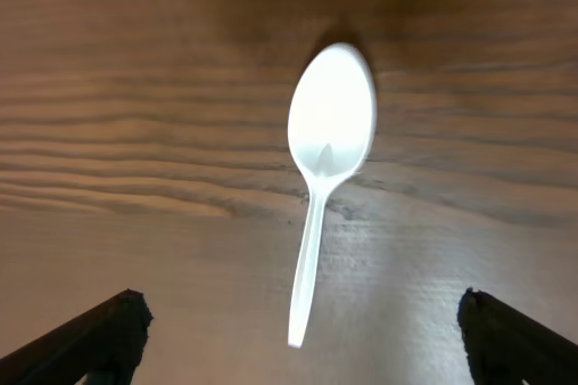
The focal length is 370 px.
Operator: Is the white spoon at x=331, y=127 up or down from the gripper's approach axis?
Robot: Up.
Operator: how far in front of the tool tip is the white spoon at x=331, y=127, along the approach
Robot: Around 8.1cm.
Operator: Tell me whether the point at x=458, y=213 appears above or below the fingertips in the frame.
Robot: Above.
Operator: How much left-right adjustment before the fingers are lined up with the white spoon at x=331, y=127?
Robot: 1.4cm right.
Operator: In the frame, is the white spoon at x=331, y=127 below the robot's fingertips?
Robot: No.
